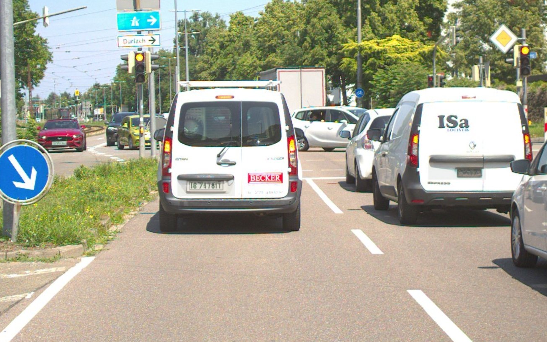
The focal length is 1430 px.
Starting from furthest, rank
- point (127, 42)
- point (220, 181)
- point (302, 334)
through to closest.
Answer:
point (127, 42) > point (220, 181) > point (302, 334)

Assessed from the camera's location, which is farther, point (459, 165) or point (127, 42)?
point (127, 42)

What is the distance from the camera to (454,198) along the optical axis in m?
18.1

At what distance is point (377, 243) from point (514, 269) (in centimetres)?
263

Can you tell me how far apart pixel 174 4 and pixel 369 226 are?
70.1 ft

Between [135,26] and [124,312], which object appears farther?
[135,26]

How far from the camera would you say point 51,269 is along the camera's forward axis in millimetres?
13759

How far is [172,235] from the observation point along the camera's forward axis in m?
17.2

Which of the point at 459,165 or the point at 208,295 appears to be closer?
the point at 208,295

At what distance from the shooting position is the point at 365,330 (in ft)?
32.5

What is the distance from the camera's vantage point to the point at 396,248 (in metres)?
15.6

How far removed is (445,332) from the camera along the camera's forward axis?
984 centimetres

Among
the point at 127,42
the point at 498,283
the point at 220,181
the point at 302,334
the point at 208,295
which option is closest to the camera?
the point at 302,334

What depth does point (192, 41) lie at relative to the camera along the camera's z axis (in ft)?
128

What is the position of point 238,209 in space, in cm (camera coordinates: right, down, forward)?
(-42, 45, 1711)

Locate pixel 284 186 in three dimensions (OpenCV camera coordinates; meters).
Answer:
(0.14, 0.18, 17.20)

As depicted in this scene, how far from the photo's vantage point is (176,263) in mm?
14213

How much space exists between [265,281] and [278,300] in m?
1.28

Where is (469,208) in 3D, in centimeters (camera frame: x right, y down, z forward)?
(259, 49, 1900)

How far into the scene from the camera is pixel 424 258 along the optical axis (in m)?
14.6

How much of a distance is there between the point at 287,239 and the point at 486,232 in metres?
2.73

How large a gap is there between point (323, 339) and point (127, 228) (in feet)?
29.2

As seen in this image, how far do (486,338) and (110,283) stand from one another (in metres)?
4.16
